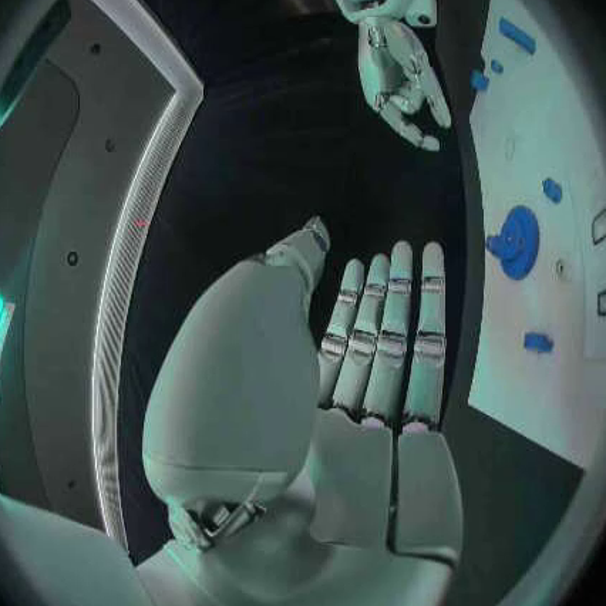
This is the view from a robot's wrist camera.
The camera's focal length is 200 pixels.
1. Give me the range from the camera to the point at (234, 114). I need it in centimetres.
99.5 centimetres.
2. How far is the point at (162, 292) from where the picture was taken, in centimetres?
84.0 centimetres.
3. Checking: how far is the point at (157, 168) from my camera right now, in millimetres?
1028 millimetres.
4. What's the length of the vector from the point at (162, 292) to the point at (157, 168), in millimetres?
843 millimetres.
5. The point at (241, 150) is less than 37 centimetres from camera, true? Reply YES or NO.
NO.
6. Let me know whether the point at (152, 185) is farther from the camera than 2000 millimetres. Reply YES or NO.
NO.
